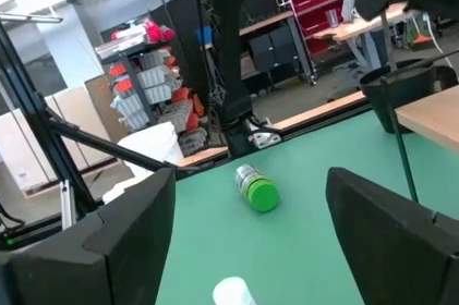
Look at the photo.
(1) Quick check: width of the green cap in cm? Digits only.
Solution: 4.3
(2) What's the 3D distance the green cap at pixel 262,195 to the labelled white bottle at pixel 238,292 in cm? Digits only.
Solution: 22.0
